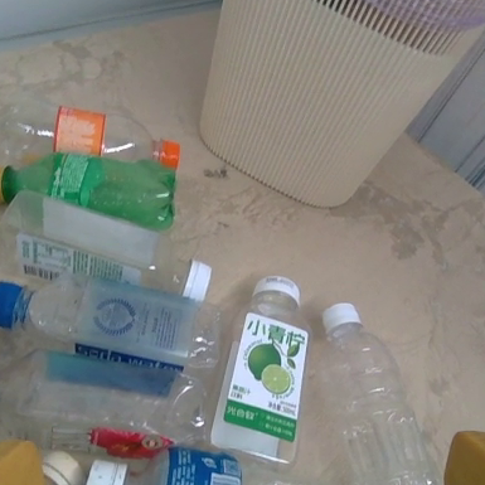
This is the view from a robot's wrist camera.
(1) Fingertips to the white-capped bottle located at (256, 422): how far?
Solution: Approx. 25.4 cm
(2) Is the pointing axis of your fingers within 4.1 cm of the green bottle located at (132, 192)?
Solution: No
(3) How deep is the green bottle located at (132, 192) relative to the fingertips, in the gripper's pointing direction?
Solution: Approx. 32.9 cm
